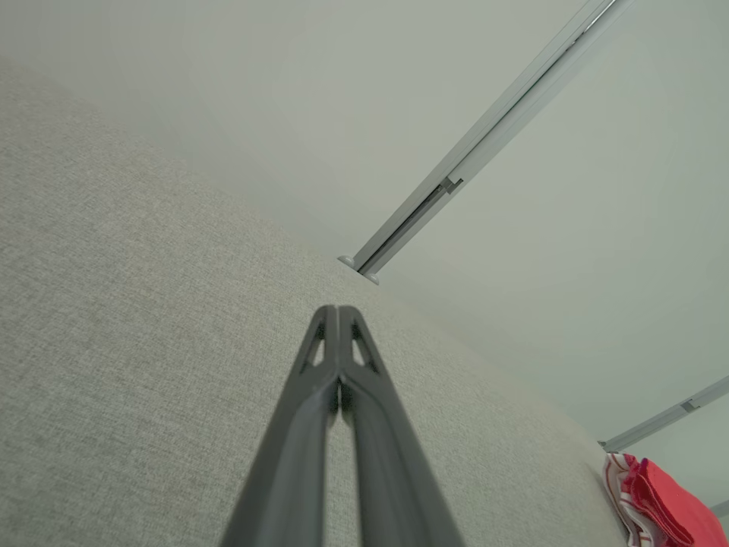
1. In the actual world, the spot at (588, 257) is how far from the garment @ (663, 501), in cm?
Somewhere around 52.4 centimeters.
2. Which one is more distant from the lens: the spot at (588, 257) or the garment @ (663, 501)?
The spot at (588, 257) is more distant.
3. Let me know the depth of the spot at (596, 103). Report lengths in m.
The spot at (596, 103) sits about 0.663 meters away.
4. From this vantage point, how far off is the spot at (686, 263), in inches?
I'd say 32.9 inches.
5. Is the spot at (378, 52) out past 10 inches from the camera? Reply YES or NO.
YES
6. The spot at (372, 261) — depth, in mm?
That's 812 millimeters.
